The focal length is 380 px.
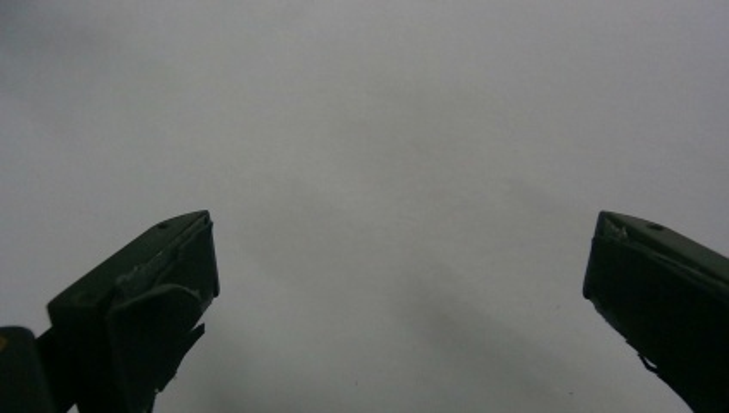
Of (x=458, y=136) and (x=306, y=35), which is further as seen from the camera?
(x=306, y=35)

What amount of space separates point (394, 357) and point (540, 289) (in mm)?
65

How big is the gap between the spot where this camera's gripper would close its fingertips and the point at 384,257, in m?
0.052

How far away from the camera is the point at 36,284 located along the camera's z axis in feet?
0.558

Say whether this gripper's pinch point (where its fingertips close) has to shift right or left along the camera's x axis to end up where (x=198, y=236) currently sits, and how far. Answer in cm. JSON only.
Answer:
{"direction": "left", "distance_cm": 4.5}

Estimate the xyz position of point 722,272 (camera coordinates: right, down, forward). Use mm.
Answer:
(61, 11, 63)

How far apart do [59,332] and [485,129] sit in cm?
17.5

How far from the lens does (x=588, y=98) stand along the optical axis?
0.186 meters

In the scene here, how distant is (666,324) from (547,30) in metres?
0.189

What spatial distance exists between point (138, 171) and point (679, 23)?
0.298 meters

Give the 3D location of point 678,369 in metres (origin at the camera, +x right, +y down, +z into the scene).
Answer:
(0.057, 0.030, 0.068)

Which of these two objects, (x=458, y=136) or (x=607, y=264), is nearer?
(x=607, y=264)

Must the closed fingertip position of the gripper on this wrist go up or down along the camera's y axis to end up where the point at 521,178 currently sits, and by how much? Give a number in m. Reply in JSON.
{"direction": "up", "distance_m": 0.019}

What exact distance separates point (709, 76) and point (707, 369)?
191 millimetres

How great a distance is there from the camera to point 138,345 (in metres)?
0.062

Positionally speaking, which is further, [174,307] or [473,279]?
[473,279]

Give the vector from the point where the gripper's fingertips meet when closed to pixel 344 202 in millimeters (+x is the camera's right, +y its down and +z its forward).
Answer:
(-18, -8, 62)

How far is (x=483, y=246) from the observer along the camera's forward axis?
0.523 ft

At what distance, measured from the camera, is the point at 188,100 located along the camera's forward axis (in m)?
0.209

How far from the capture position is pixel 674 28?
0.654ft

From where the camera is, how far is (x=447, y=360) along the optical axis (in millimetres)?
142

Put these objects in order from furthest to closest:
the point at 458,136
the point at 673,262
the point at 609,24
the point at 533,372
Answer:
the point at 609,24 → the point at 458,136 → the point at 533,372 → the point at 673,262

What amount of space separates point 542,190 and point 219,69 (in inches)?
7.33

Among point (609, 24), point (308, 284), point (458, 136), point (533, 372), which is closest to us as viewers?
point (533, 372)

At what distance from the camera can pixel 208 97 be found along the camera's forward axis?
0.684 ft

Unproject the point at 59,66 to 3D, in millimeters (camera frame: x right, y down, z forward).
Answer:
(-189, -87, 230)

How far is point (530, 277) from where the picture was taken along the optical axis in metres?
0.152
